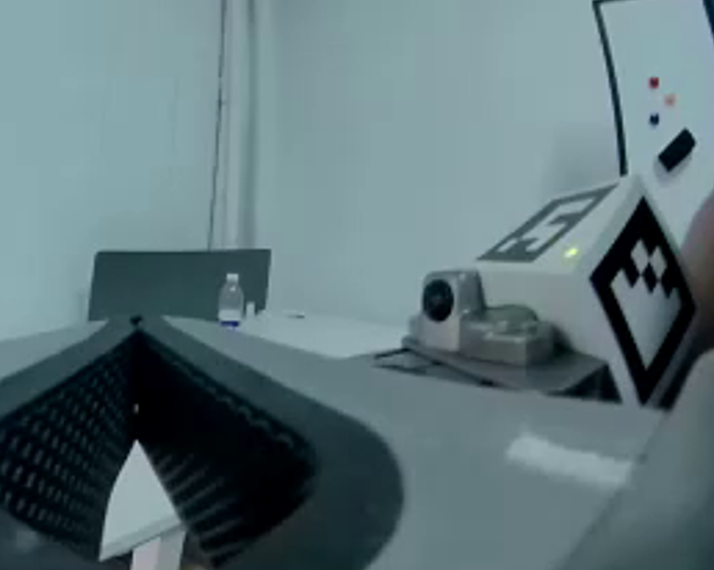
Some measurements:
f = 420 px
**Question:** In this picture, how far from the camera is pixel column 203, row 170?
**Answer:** Estimated at 146 cm.

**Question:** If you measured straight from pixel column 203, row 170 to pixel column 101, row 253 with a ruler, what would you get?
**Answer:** Close to 64 cm.

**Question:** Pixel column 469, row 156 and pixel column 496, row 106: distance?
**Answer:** The distance is about 20 cm.

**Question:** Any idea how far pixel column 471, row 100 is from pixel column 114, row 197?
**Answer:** Estimated: 127 cm.

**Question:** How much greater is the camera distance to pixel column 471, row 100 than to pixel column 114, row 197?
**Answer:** Approximately 41 cm.

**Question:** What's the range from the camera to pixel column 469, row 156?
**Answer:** Somewhere near 153 cm.

